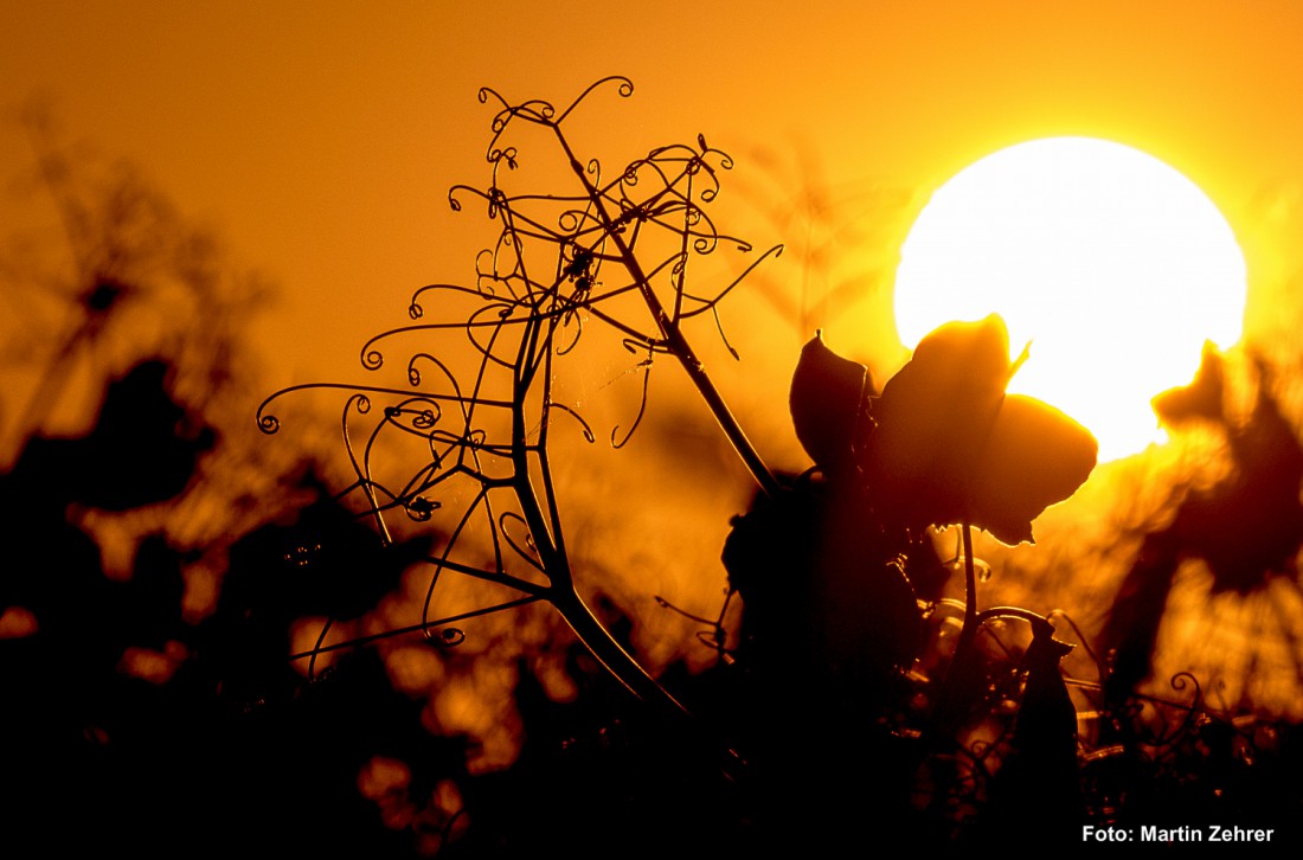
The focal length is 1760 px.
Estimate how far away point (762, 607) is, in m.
0.23
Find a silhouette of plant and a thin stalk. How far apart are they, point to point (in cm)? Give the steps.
Silhouette of plant: pixel (524, 360), depth ≈ 25.2 cm
Thin stalk: pixel (676, 338), depth ≈ 25.0 cm
Gap across the image ≈ 2.2 cm
Depth gap = 25.2 - 25.0 = 0.2 cm
Straight-line distance = √(gap across the image² + depth gap²) = √(2.2² + 0.2²) = 2.2 cm
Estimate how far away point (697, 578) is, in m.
0.35
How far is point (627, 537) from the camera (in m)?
0.36
